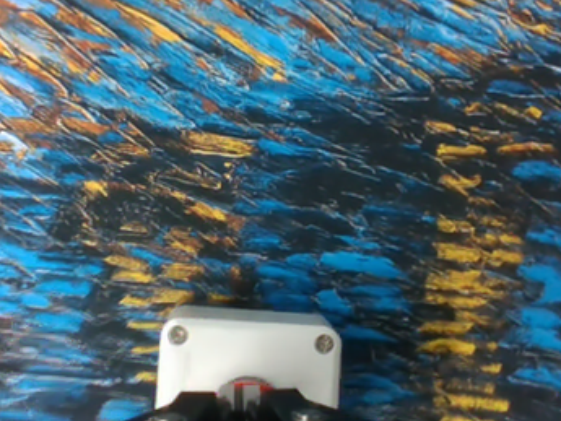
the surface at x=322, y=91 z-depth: 14 inches
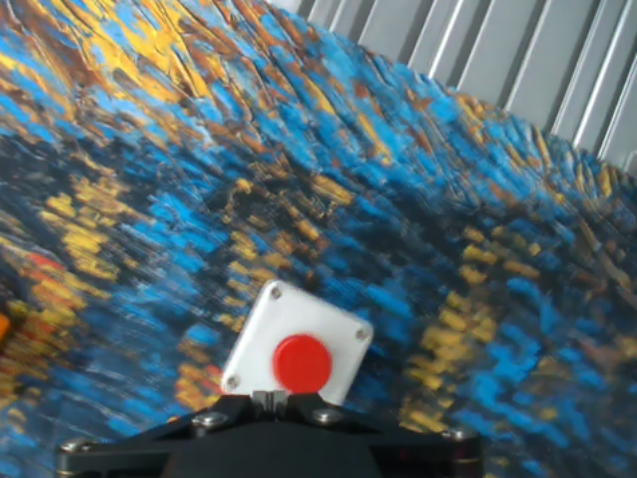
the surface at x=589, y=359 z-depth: 18 inches
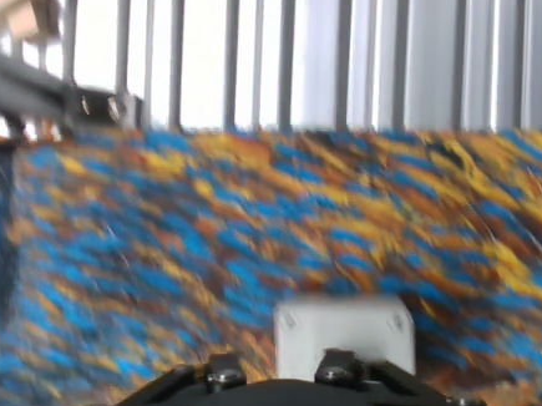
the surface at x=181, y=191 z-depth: 16 inches
